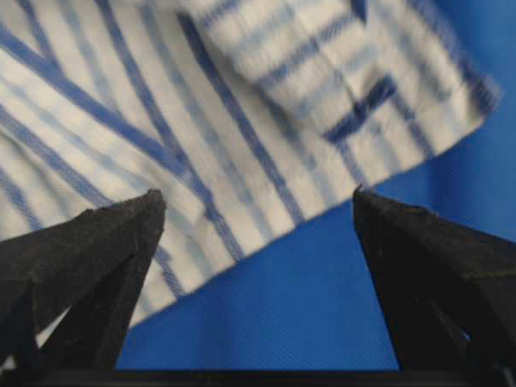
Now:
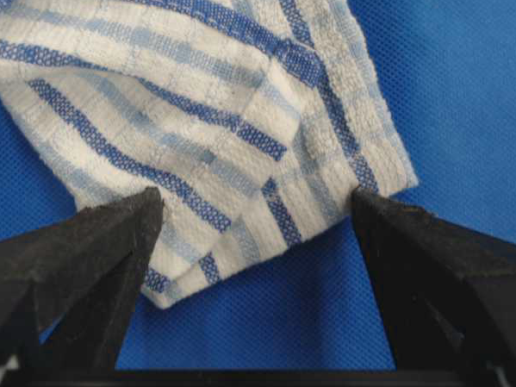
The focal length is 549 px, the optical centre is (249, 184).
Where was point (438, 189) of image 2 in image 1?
[492, 202]
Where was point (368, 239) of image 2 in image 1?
on the gripper
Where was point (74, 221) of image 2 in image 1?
on the gripper
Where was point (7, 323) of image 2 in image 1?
on the gripper
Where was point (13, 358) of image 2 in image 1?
on the gripper
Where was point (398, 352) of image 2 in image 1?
on the gripper
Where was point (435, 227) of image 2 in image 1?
on the gripper
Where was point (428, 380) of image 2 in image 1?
on the gripper
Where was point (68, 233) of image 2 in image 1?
on the gripper
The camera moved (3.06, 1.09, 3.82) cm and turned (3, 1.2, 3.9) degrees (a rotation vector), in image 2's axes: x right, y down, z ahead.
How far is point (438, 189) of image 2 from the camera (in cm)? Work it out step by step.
Match in image 1: (492, 202)
Lens distortion: small
With the camera's turn undone = (492, 202) rotated by (-3, -1.2, -3.9) degrees = (481, 214)
Disparity in x = 481 − 438 = 43 px
Pixels from centre = 481 − 249 = 232 px
Depth = (focal length × move right − pixels from centre × move ahead) ÷ disparity = (549 × 3.06 − 232 × 3.82) ÷ 43 = (1679.94 − 886.24) ÷ 43 = 793.7 ÷ 43 = 18.5 cm
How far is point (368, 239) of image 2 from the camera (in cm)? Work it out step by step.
Match in image 1: it moves with the camera, so can't triangulate
Estimated depth ≈ 14.8 cm
